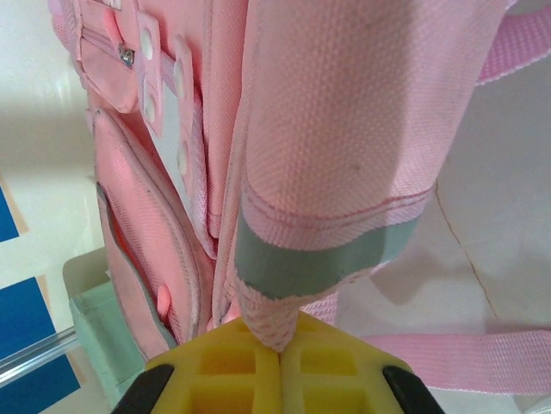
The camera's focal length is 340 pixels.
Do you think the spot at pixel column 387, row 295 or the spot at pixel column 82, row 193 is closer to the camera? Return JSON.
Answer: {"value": "spot at pixel column 387, row 295"}
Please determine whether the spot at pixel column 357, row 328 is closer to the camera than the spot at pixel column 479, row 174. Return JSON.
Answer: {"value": false}
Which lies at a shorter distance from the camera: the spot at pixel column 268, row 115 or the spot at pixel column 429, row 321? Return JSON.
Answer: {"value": "spot at pixel column 268, row 115"}
